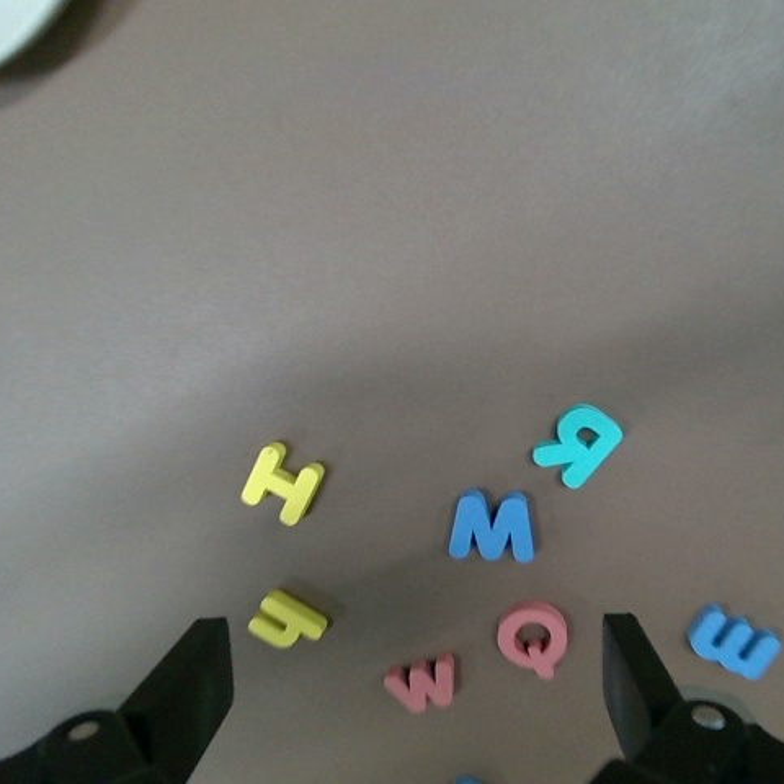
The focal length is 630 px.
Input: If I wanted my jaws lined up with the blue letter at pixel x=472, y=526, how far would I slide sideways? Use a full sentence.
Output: The left/right displacement of the blue letter at pixel x=472, y=526 relative to the tool tip is 0.018 meters right.
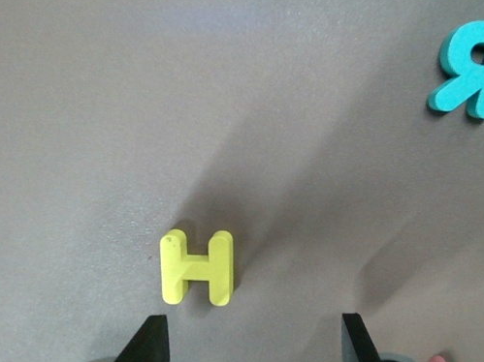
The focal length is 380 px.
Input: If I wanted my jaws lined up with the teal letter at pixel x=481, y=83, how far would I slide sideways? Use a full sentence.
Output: The left/right displacement of the teal letter at pixel x=481, y=83 relative to the tool tip is 0.087 meters right.
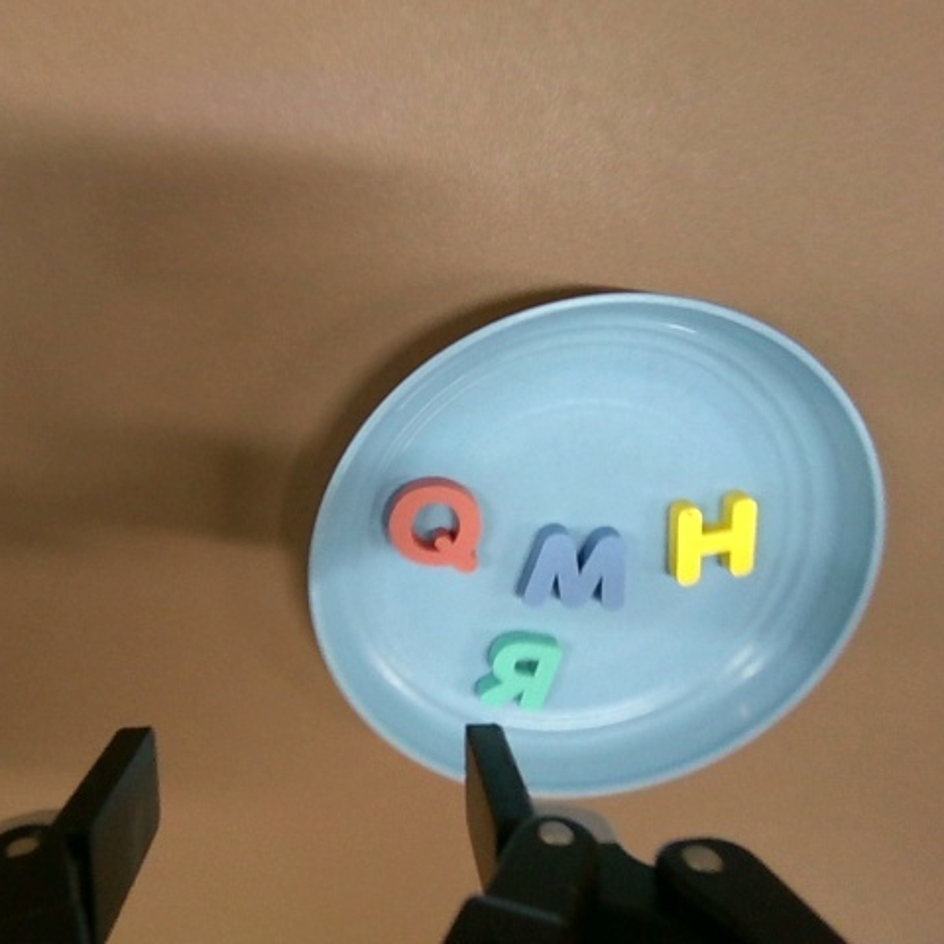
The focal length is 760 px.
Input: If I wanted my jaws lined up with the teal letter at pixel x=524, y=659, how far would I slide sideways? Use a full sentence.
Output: The left/right displacement of the teal letter at pixel x=524, y=659 relative to the tool tip is 0.076 meters right.
